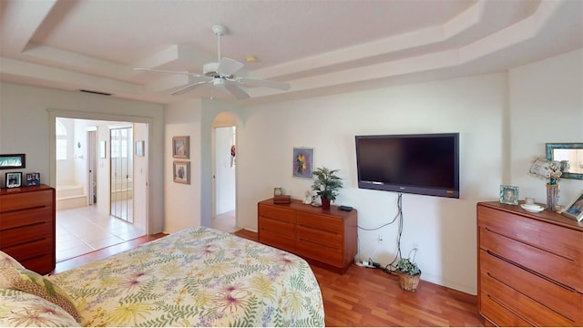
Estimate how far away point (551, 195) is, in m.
1.96
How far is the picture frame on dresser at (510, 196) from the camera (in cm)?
215.1
